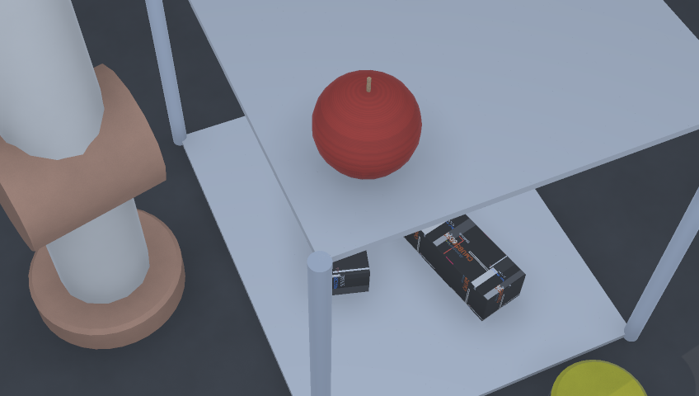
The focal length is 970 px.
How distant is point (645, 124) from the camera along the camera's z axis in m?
0.63

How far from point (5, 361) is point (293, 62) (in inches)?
16.67

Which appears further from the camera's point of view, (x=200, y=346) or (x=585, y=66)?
(x=200, y=346)

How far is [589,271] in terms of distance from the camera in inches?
36.77

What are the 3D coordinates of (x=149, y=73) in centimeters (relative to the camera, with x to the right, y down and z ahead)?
(-22.2, -13.8, 107.9)

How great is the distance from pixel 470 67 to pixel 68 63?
27.4 cm

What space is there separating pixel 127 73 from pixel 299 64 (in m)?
0.48

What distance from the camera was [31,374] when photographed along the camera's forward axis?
86.6cm

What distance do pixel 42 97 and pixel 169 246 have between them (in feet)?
0.88

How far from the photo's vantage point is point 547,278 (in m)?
0.93

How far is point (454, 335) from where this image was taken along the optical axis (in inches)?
35.06

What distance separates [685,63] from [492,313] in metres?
0.33

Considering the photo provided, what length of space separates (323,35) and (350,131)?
138 mm

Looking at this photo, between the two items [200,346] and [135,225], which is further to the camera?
[200,346]

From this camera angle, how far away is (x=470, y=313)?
90.4cm

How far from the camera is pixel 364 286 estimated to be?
2.974 ft

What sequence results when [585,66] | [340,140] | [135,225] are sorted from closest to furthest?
[340,140]
[585,66]
[135,225]

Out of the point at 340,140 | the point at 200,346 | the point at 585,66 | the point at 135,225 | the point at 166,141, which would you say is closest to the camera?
the point at 340,140

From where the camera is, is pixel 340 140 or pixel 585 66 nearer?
pixel 340 140

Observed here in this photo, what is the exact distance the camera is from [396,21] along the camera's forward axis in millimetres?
676

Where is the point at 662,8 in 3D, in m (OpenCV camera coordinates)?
(0.222, -0.134, 0.690)

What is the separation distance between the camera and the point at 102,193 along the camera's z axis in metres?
0.73

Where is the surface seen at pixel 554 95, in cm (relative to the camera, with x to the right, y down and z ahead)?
(13.5, -6.8, 63.9)
